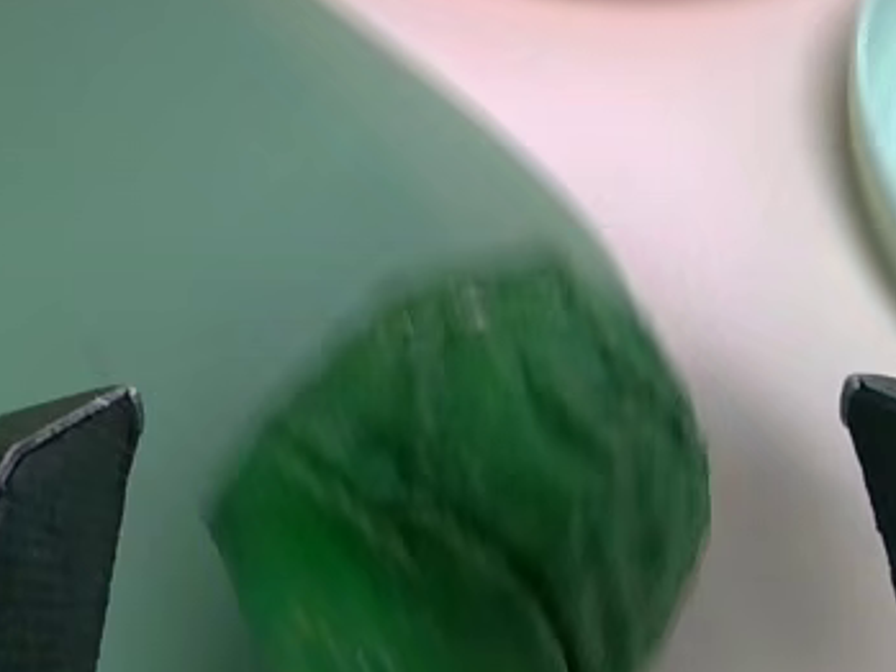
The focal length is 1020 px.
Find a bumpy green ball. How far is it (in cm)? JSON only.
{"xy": [468, 504], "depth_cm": 9.5}
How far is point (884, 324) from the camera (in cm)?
18.2
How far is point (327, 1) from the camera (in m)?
0.222
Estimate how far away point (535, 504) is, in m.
0.095
